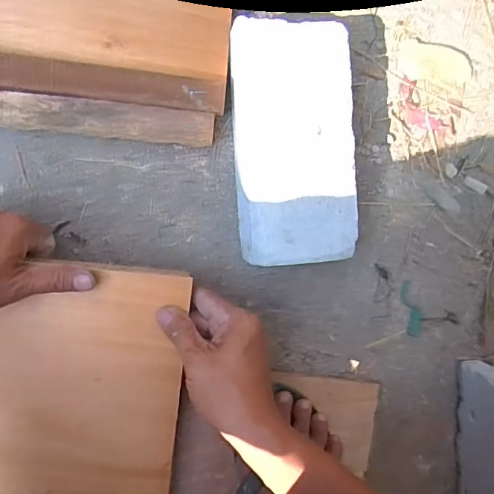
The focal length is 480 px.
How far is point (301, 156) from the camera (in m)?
0.413
